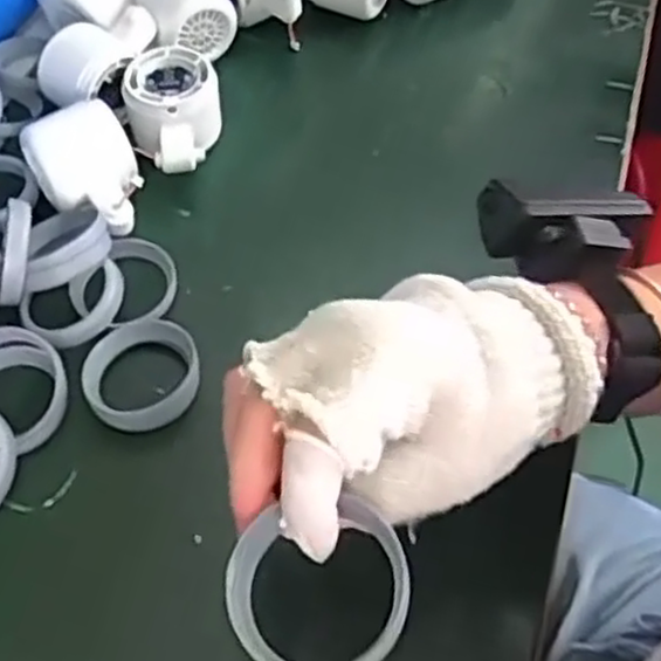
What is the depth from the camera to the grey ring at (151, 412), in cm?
43.5
